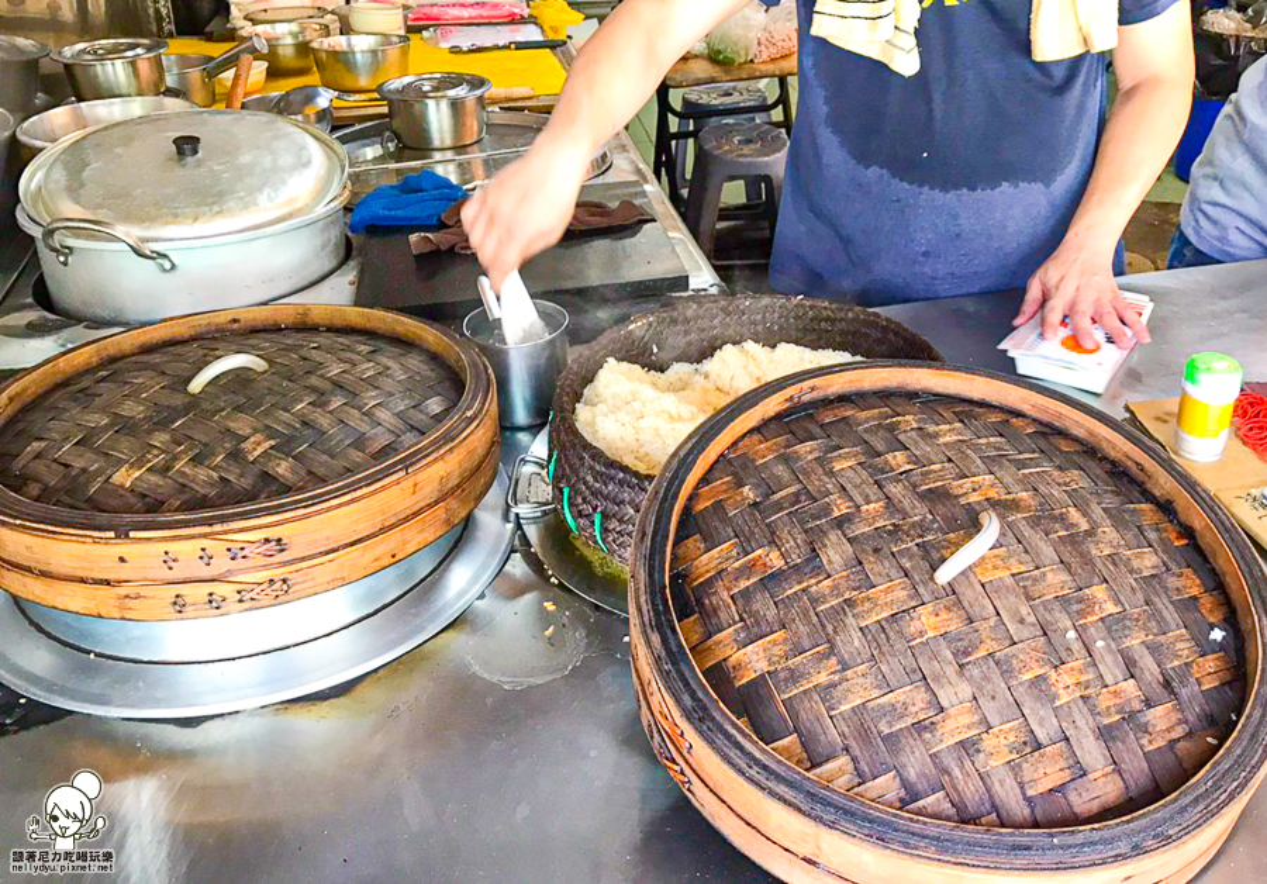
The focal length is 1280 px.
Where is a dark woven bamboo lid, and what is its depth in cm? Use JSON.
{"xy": [974, 651], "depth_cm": 83.2}
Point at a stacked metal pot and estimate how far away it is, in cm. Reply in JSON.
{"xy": [185, 214], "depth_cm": 135.9}
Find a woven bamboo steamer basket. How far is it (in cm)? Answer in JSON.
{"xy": [689, 344], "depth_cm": 122.6}
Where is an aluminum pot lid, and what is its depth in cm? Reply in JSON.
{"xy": [189, 175], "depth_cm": 140.5}
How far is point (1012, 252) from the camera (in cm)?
155.2
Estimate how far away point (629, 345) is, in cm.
118.8
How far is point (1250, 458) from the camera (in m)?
1.18
